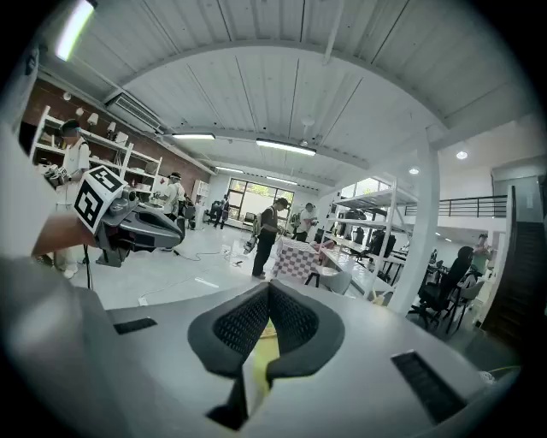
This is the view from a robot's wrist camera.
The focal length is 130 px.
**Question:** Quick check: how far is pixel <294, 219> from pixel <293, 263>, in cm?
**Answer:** 163.6

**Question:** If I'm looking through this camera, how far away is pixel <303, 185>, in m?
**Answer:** 4.640

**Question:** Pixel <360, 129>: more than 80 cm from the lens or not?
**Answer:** yes

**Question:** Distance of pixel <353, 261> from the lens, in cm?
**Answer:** 245.9

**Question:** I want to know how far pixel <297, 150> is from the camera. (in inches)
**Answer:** 92.4

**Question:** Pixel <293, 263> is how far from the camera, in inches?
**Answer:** 78.4

